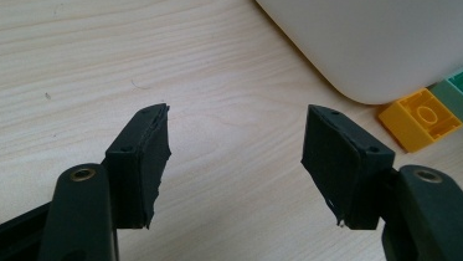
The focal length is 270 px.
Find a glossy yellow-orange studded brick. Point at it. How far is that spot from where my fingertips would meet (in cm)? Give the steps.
Where the fingertips would meet: pixel (237, 129), depth ~ 11.4 cm
Glossy yellow-orange studded brick: pixel (416, 118), depth ~ 17.1 cm
Ahead = object depth - fingertip depth = 17.1 - 11.4 = 5.7 cm
Right of the fingertips ~ 11.9 cm
Down from the fingertips ~ -0.3 cm
Total distance = sqrt(ahead**2 + right**2 + down**2) = sqrt(5.7**2 + 11.9**2 + (-0.3)**2) = 13.2 cm
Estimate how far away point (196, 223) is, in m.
0.138
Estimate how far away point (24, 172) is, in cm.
13.9
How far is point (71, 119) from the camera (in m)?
0.158
